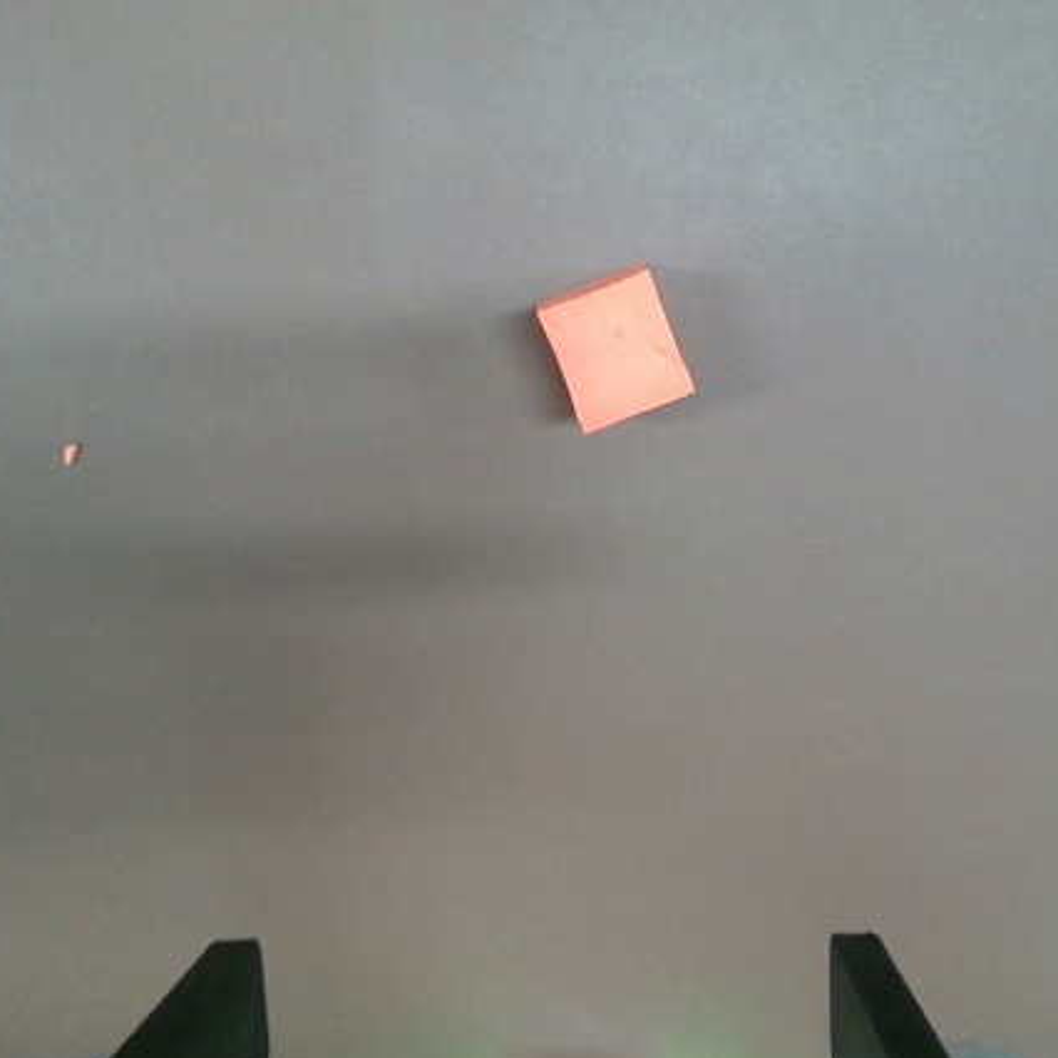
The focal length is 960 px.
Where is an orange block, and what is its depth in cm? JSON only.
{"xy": [617, 351], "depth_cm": 46.7}
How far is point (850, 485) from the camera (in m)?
0.55
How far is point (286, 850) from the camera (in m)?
0.62
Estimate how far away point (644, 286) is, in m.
0.46
